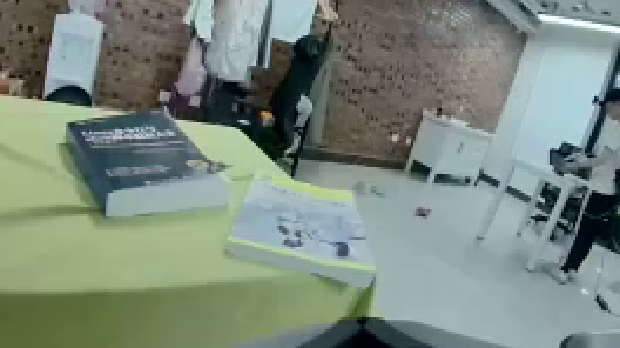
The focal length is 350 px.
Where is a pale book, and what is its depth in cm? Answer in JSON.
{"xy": [299, 229], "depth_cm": 48.6}
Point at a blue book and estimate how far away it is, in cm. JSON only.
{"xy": [142, 161], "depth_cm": 45.3}
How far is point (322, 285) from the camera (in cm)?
44.5
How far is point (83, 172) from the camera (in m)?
0.428
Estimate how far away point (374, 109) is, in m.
3.952
